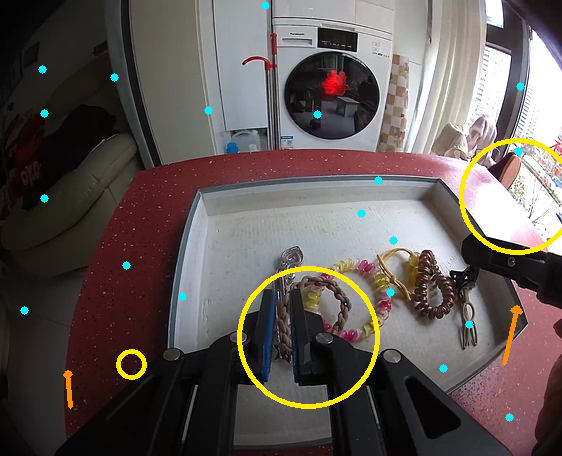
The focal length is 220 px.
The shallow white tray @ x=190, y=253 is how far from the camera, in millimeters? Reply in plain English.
Relative to the camera, the shallow white tray @ x=190, y=253 sits at a depth of 167 millimeters.
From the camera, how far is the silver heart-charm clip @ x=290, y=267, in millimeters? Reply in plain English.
The distance from the camera to the silver heart-charm clip @ x=290, y=267 comes out to 170 millimeters.
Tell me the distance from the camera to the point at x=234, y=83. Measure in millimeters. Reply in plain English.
The point at x=234, y=83 is at a depth of 834 millimeters.
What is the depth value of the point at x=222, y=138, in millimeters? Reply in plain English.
The range from the camera to the point at x=222, y=138 is 915 millimeters.
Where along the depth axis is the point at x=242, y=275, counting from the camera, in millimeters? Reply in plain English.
The z-distance from the camera to the point at x=242, y=275 is 177 millimeters.
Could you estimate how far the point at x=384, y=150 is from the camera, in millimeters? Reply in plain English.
Relative to the camera, the point at x=384, y=150 sits at a depth of 1192 millimeters.
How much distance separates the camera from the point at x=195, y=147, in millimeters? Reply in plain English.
The point at x=195, y=147 appears at a camera distance of 783 millimeters.
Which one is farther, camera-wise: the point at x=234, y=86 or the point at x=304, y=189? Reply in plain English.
Between the point at x=234, y=86 and the point at x=304, y=189, the object deeper in the scene is the point at x=234, y=86.
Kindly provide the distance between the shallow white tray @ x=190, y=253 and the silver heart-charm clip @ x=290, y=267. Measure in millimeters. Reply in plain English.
Measured in 3D, the distance from the shallow white tray @ x=190, y=253 to the silver heart-charm clip @ x=290, y=267 is 83 millimeters.
